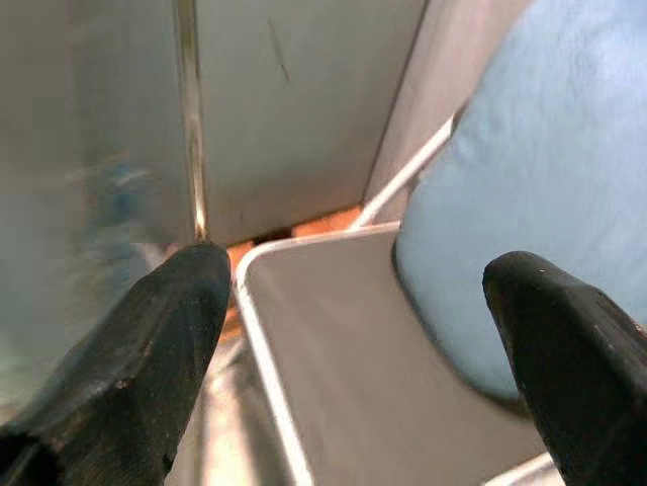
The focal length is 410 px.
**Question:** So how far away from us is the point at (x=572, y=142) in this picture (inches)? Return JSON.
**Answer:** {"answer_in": 15.0}

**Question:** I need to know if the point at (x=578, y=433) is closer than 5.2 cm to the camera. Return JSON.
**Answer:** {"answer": false}

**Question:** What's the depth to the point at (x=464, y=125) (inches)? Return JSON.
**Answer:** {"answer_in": 18.9}

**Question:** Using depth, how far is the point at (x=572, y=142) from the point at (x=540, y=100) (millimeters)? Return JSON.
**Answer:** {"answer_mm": 57}

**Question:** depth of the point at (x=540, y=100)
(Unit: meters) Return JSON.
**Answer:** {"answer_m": 0.407}

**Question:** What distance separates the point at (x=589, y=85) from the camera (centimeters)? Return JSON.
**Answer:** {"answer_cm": 37.6}

